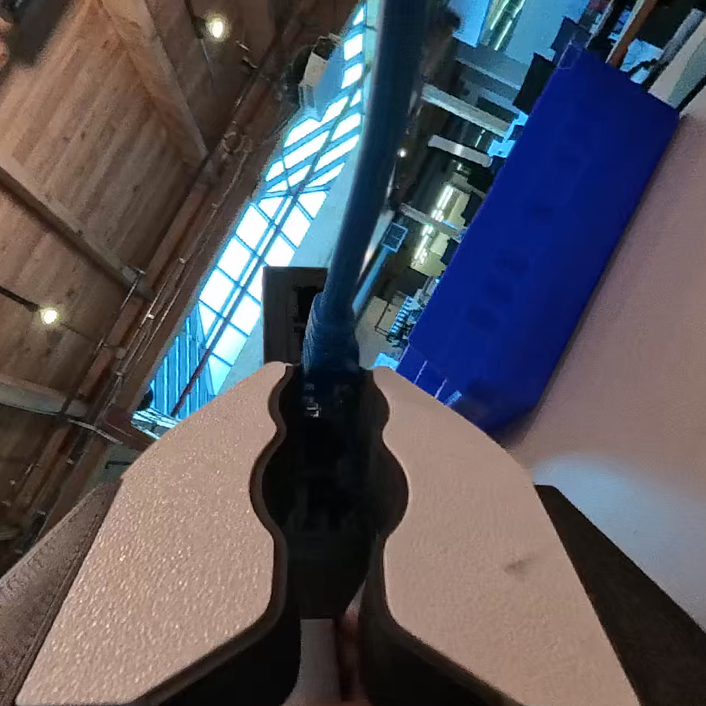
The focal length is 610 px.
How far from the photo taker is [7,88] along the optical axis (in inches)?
134.99

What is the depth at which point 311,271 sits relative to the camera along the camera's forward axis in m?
0.174

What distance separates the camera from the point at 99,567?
7.5 cm

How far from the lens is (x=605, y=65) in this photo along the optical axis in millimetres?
497

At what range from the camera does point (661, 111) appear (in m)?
0.498

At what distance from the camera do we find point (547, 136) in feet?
1.572

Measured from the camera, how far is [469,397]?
0.438 meters
